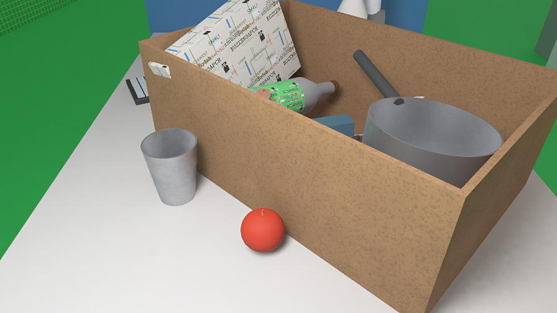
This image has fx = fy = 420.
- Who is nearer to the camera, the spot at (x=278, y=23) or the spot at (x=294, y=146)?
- Looks like the spot at (x=294, y=146).
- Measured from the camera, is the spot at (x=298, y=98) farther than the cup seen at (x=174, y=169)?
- yes
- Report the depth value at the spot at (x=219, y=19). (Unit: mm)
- Around 770 mm.
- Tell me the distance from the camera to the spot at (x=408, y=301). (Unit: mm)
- Approximately 527 mm.
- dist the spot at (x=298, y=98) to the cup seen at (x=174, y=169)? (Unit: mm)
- Around 276 mm, point to point.
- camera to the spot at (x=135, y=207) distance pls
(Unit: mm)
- Approximately 711 mm.
